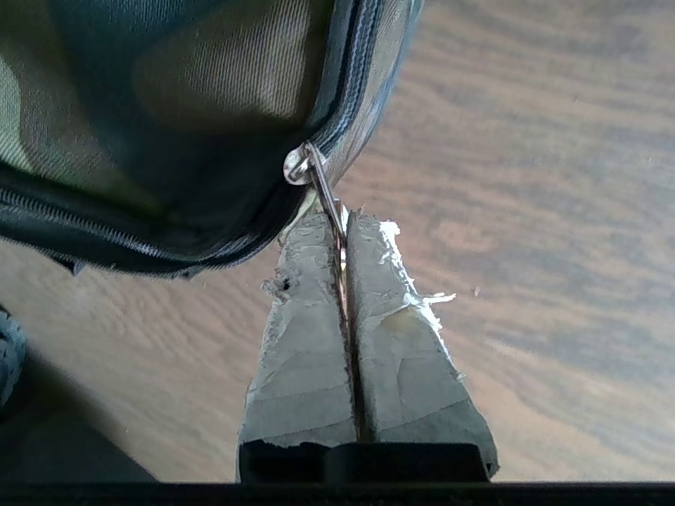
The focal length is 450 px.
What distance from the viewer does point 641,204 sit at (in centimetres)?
26.7

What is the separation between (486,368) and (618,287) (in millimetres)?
102

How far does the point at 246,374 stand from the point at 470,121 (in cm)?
28.0

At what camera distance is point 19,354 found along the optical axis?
46.2 centimetres

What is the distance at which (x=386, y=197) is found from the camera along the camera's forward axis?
0.977ft

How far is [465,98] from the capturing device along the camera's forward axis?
0.858 feet

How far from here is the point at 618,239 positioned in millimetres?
278

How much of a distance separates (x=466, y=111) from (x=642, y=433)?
261mm

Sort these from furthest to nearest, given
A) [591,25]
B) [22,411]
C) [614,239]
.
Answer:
1. [22,411]
2. [614,239]
3. [591,25]

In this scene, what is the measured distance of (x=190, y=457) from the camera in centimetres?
48.9

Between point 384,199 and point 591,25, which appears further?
point 384,199

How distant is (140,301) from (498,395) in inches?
12.10

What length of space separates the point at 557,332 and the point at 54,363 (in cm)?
48.8

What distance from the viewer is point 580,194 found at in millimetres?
271

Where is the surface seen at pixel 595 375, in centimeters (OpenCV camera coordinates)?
(17.5, 8.4, 32.3)

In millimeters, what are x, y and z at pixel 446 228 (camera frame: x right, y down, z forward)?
(69, -16, 298)

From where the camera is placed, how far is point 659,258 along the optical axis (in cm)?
27.8

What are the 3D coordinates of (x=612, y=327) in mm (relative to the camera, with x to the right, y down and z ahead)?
(175, 48, 304)

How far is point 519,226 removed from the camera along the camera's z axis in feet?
0.94

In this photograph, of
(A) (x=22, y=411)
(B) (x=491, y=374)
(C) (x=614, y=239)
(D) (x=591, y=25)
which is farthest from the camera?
(A) (x=22, y=411)

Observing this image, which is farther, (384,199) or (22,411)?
(22,411)

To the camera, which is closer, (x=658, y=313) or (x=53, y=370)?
(x=658, y=313)

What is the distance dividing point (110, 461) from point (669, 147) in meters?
0.52
